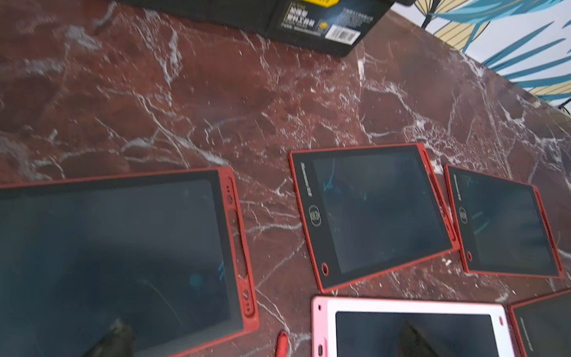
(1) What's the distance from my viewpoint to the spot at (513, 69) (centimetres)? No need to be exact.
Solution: Estimated at 61 cm.
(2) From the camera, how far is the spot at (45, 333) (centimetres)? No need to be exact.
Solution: It's about 17 cm away.
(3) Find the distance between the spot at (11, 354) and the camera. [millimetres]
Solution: Roughly 161 mm.
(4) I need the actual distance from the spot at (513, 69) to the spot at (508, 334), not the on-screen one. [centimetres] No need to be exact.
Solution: About 51 cm, straight-line.
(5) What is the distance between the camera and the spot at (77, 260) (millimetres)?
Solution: It's about 191 mm away.
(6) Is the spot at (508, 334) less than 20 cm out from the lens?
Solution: no
